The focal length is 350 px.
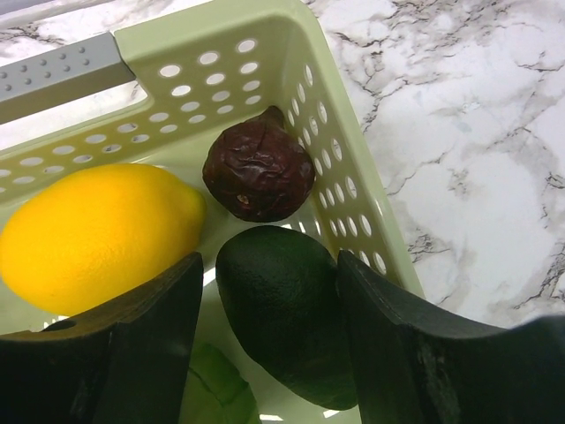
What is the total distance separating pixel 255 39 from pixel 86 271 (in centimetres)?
10.5

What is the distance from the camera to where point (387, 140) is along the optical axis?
0.201 m

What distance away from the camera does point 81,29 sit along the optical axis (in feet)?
0.630

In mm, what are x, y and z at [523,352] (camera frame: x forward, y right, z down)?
(37, 26, 15)

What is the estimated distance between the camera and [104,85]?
0.118 m

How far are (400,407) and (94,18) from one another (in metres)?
0.234

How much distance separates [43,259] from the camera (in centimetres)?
12.6

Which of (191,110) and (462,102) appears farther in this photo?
(462,102)

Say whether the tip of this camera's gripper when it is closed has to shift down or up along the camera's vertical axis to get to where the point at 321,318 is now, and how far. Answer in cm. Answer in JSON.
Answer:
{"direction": "down", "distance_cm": 2.1}

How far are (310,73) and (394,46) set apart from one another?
4.16 inches

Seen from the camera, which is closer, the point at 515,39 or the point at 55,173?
the point at 55,173

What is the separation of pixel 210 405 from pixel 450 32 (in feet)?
0.770

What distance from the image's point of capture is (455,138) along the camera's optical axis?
0.669ft

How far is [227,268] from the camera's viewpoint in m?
0.140

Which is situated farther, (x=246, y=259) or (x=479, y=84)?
(x=479, y=84)

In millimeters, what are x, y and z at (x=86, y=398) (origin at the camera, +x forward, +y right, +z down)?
(61, -36, 33)

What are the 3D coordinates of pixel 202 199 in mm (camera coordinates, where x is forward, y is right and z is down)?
(160, -38, -7)

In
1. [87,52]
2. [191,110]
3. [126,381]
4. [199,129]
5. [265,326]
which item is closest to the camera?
[126,381]

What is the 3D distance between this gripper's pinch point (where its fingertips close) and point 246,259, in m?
0.016

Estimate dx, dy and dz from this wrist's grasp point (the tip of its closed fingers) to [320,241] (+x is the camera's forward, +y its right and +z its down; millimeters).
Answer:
(45, 26, -4)

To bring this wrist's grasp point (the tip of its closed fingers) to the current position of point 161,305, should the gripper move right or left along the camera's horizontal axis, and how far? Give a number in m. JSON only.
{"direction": "left", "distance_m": 0.028}

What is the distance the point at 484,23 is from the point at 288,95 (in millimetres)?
142

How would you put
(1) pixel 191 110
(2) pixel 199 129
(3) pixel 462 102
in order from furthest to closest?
1. (3) pixel 462 102
2. (2) pixel 199 129
3. (1) pixel 191 110

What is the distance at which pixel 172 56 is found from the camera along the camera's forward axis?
117mm

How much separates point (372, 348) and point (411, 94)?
164mm

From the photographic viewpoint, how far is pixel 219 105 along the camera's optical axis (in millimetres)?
165

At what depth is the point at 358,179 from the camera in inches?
4.68
